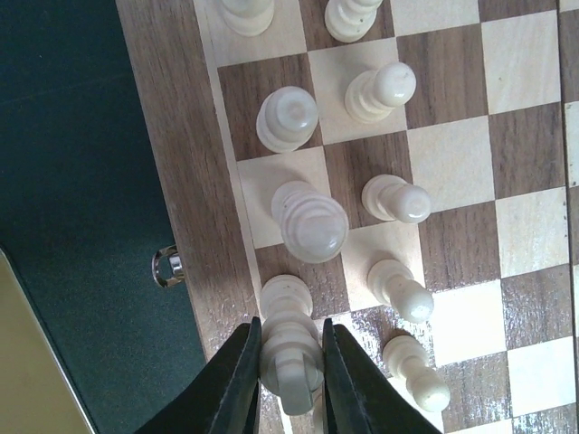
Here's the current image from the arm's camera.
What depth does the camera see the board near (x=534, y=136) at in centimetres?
Roughly 12.6 centimeters from the viewpoint.
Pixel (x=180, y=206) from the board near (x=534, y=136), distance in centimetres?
~12.7 centimeters
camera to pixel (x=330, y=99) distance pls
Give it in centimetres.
Close to 11.8 centimeters.
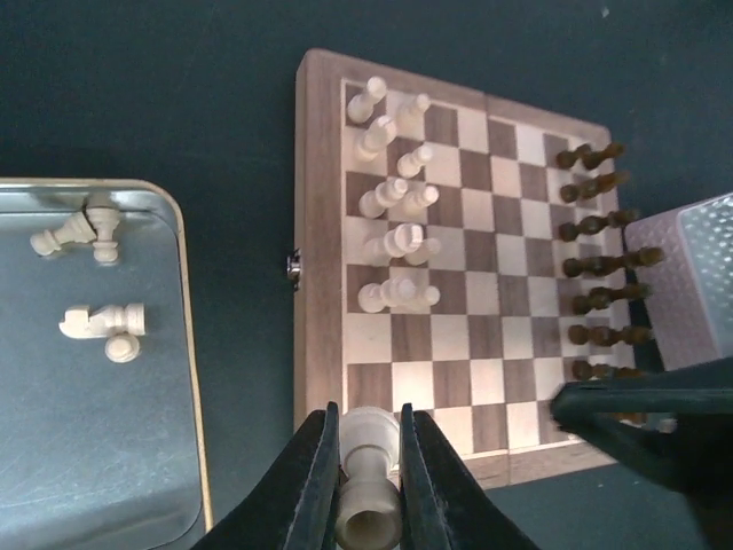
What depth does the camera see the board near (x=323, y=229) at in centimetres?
Roughly 27.6 centimeters from the viewpoint.
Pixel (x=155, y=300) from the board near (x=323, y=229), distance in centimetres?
~10.4 centimeters
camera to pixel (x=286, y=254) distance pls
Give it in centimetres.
Close to 28.9 centimeters.
